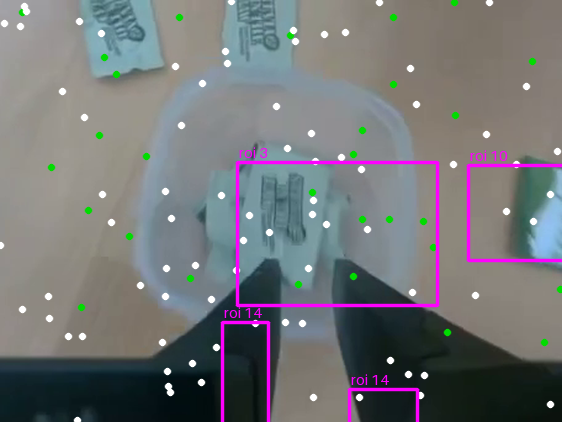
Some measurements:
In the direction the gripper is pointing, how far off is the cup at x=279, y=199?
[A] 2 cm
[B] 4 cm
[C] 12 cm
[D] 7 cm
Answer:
[D]
